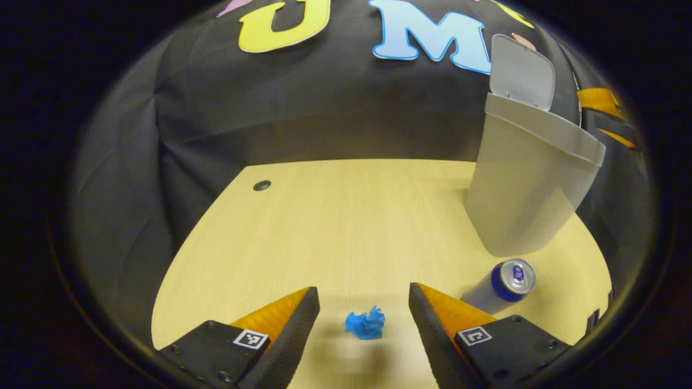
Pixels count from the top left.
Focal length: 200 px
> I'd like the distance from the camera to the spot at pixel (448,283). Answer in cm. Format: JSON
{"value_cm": 25.1}
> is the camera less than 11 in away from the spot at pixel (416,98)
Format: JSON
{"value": false}
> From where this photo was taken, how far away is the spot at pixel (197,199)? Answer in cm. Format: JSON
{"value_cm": 70.1}
